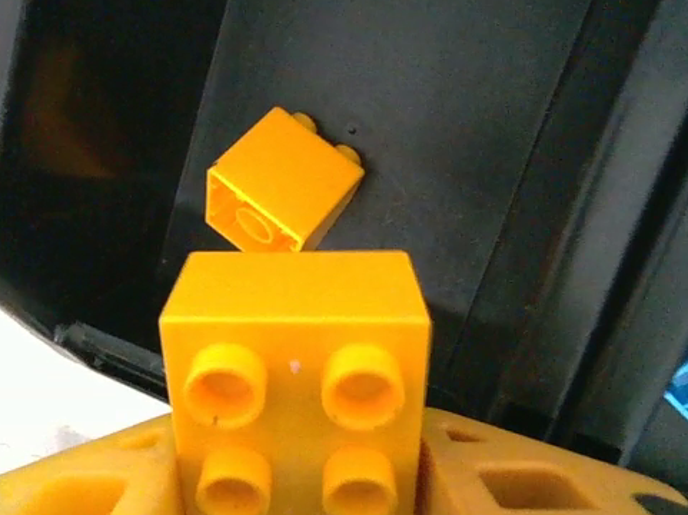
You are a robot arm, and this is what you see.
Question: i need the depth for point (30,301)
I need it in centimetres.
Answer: 13.2 centimetres.

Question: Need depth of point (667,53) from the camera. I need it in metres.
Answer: 0.078 metres.

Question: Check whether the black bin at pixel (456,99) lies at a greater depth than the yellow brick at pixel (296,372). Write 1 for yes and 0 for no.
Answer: 1

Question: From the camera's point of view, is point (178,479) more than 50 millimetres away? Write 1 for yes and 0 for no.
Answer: 1

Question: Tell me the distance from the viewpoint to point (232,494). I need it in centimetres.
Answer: 7.3 centimetres.

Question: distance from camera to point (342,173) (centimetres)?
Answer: 14.9 centimetres.

